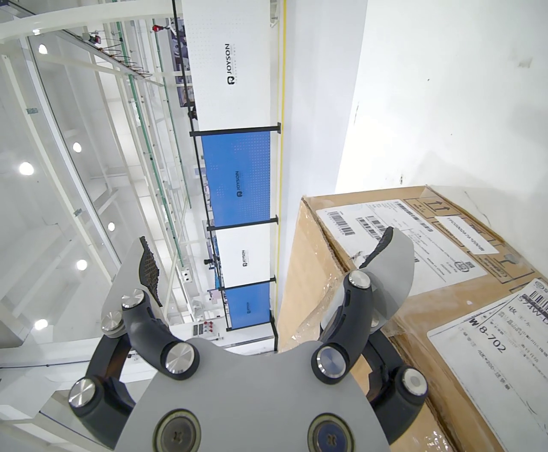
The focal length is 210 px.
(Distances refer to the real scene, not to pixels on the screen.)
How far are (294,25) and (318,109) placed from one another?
109.4 centimetres

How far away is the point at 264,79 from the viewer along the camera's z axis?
243.5 centimetres

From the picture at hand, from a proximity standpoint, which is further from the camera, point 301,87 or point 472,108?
point 301,87

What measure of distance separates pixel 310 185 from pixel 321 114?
0.65 m

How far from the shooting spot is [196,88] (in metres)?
2.33

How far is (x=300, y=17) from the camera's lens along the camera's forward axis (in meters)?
1.84

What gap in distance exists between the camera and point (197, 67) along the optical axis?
7.299ft

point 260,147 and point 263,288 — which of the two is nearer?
point 260,147

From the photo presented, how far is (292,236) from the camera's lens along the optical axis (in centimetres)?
278.1

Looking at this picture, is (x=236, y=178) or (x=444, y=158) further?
(x=236, y=178)

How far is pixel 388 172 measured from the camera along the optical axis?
0.949ft

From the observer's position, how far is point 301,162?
2.27 metres

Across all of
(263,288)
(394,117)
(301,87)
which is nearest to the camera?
(394,117)

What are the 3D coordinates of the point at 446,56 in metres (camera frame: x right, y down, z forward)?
(0.190, -0.172, 0.186)

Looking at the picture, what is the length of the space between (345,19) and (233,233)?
9.311 ft

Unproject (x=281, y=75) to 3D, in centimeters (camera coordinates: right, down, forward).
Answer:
(23.1, -184.7, 249.9)

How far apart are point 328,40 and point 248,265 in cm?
329.9

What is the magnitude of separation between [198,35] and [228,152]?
1.27 m

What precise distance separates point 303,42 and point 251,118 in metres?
1.01

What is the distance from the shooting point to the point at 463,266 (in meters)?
0.15

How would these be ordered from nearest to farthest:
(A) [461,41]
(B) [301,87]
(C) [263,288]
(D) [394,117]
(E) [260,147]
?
(A) [461,41] → (D) [394,117] → (B) [301,87] → (E) [260,147] → (C) [263,288]

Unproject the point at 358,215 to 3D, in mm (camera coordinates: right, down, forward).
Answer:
(90, -7, 193)

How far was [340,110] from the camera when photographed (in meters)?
1.45
